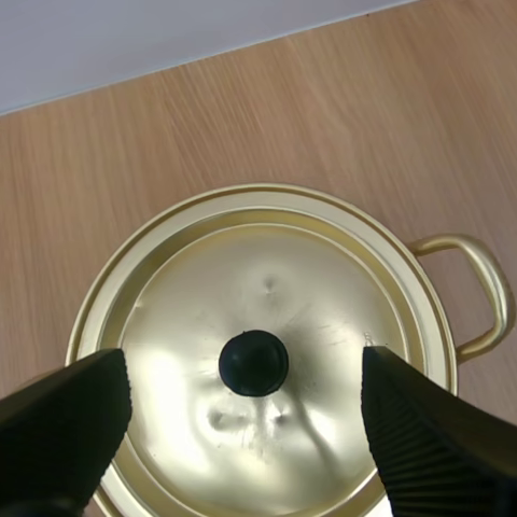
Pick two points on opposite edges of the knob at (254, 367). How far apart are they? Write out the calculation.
Real span ≈ 2.5 cm
Endpoints: (254, 330), (254, 396)
Span in the image = 396 - 330 = 66 px
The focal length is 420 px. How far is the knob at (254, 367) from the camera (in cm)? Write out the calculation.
Distance = focal length * real span / span in the image = 420 * 2.5 / 66 = 15.9 cm
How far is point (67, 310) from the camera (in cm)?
26.1
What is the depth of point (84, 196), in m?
0.277
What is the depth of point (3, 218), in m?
0.276
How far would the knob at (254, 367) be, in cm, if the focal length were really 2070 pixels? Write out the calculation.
Distance = focal length * real span / span in the image = 2070 * 2.5 / 66 = 78.4 cm
